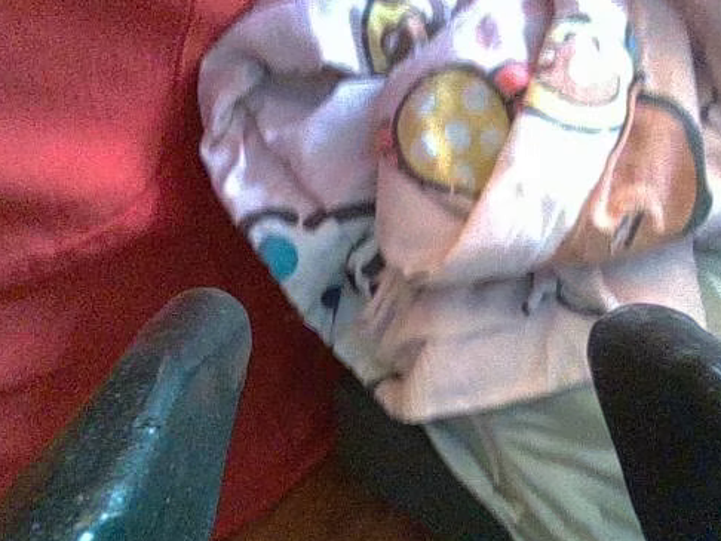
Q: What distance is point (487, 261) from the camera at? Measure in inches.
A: 10.9 in
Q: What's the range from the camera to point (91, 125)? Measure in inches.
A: 11.6 in
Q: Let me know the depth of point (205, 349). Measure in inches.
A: 3.0 in
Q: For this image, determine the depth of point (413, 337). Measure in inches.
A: 12.8 in
